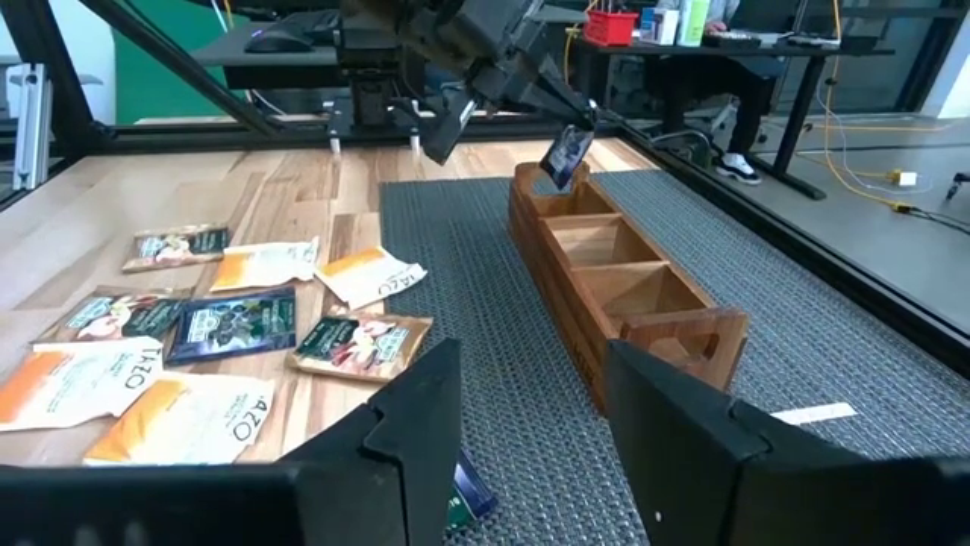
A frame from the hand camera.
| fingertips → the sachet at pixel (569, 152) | 30.9 cm |
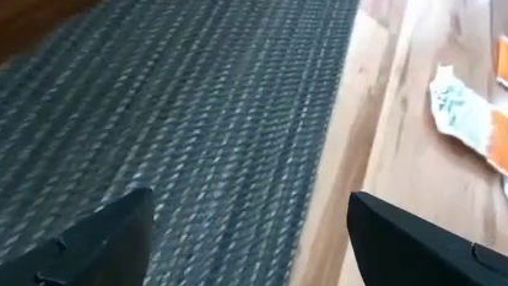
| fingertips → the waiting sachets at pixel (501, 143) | 26.4 cm |
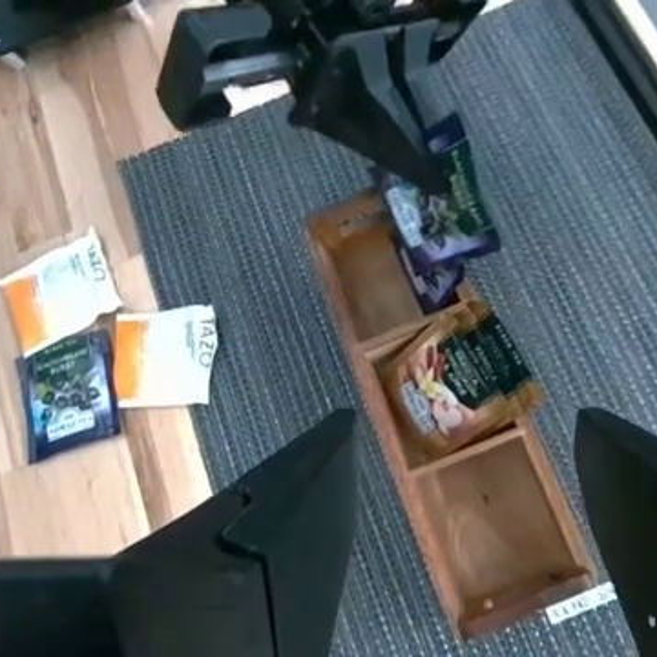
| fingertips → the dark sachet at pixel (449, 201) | 19.9 cm |
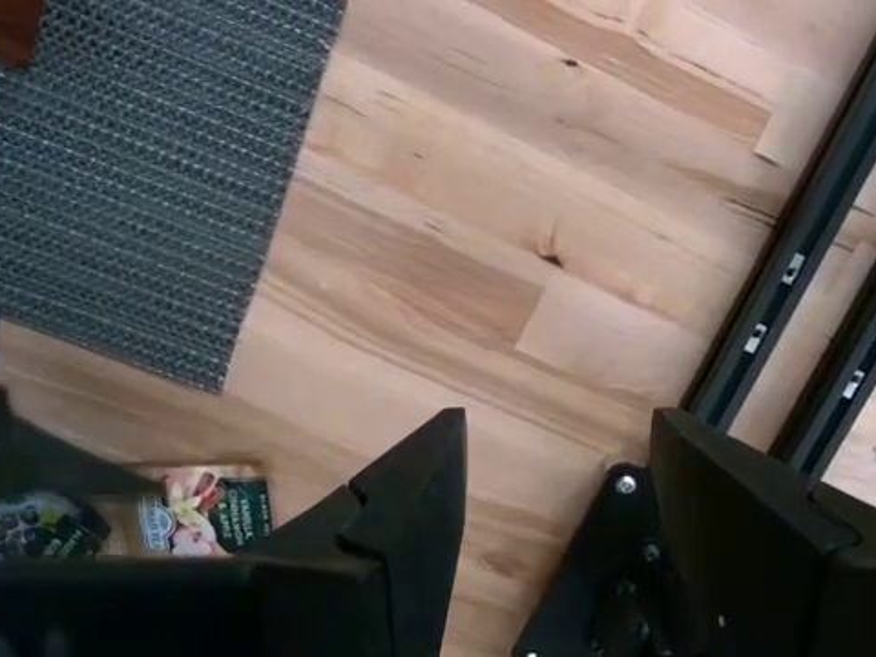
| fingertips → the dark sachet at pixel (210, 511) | 26.3 cm |
